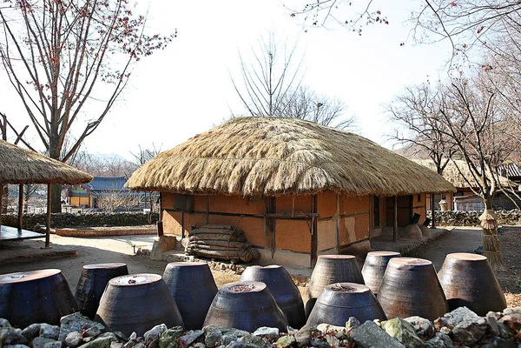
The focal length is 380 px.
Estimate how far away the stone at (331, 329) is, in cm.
287.5
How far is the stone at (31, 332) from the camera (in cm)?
260.7
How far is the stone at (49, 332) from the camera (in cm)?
261.2
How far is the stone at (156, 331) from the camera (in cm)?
263.7
